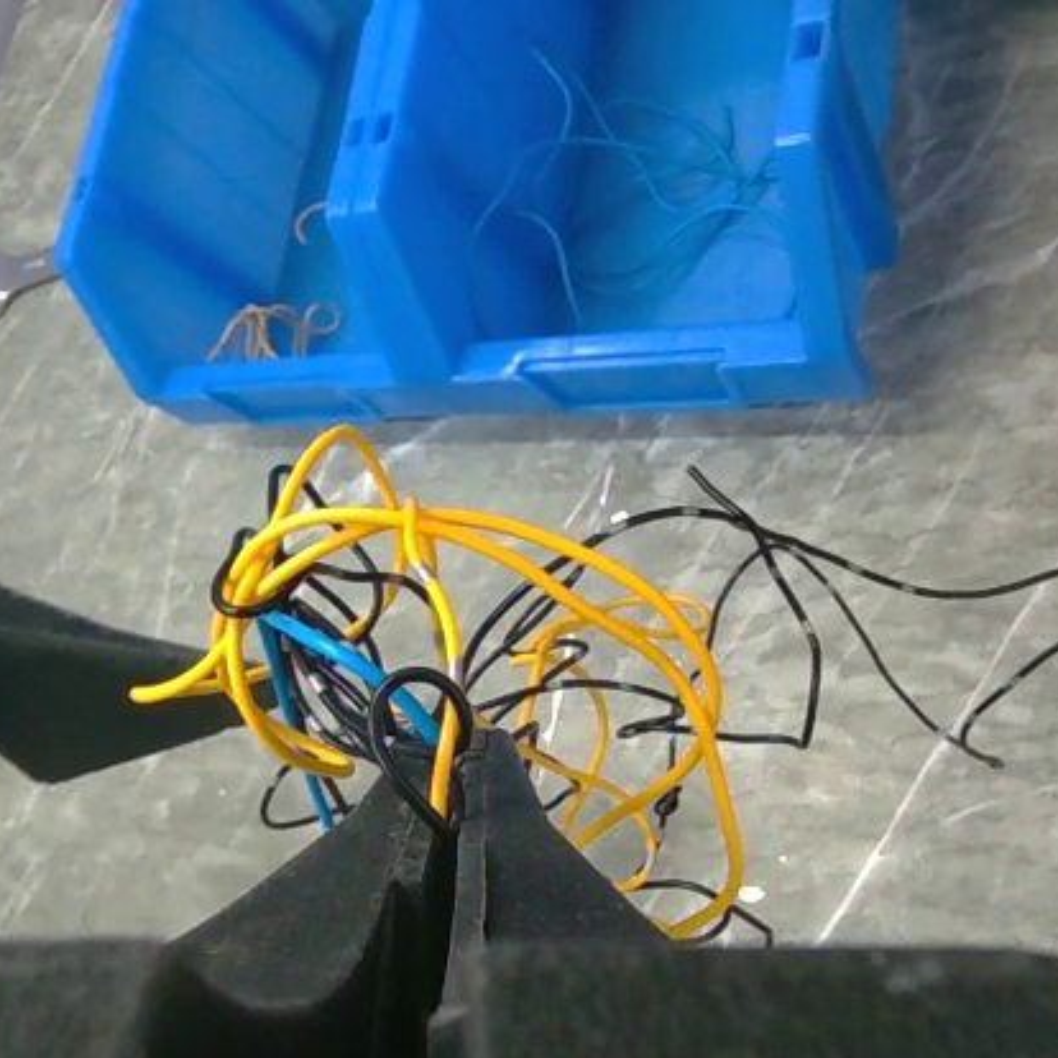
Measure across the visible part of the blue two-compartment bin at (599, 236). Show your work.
True size: about 31.2 cm
Edges: (70, 212), (893, 212)
Size in pixels = 893 - 70 = 823 px
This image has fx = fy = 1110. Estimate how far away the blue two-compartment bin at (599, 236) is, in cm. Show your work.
Depth = focal length * true size / size in pixels = 1110 * 31.2 / 823 = 42.1 cm
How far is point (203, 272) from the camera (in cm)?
49.2
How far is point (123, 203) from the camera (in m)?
0.455
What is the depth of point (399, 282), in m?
0.376
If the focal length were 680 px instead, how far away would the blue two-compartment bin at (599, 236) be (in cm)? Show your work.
Depth = focal length * true size / size in pixels = 680 * 31.2 / 823 = 25.8 cm
